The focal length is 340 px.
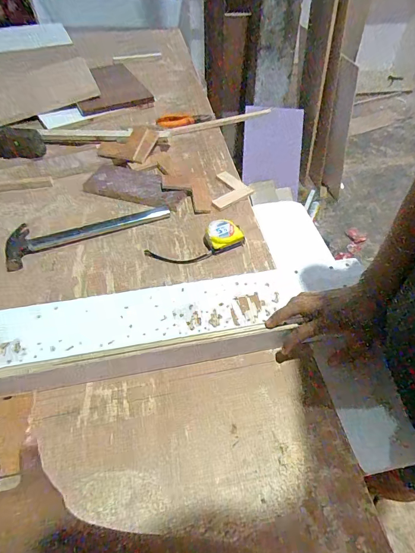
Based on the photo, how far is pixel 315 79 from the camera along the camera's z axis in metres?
1.779

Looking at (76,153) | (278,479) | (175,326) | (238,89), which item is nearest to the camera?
(278,479)

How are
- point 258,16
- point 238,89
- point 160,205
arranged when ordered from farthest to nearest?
point 238,89 → point 258,16 → point 160,205

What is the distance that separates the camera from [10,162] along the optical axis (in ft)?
2.819

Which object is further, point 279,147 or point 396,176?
point 396,176

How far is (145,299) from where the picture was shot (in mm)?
577

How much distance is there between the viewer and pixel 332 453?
0.440m

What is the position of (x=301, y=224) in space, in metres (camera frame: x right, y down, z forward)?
(0.198, -0.110, 0.707)

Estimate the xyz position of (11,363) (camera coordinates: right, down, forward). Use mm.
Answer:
(-282, 124, 503)

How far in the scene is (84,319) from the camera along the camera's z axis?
0.547m

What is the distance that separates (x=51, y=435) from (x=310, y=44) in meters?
1.964

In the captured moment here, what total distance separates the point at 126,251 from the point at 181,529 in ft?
1.482

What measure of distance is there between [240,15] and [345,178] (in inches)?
45.01

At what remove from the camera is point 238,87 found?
1.839m

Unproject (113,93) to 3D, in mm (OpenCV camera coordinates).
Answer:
(-305, -599, 1099)

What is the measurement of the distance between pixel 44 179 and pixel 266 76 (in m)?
1.430

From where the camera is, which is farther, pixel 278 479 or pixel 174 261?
pixel 174 261

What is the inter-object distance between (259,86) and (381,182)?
1.070m

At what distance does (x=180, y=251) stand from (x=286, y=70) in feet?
5.188

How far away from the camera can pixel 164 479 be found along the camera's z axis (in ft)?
1.393

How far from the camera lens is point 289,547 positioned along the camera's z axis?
1.243ft

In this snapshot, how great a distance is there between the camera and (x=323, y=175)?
2.087 m

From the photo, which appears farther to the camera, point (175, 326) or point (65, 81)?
point (65, 81)
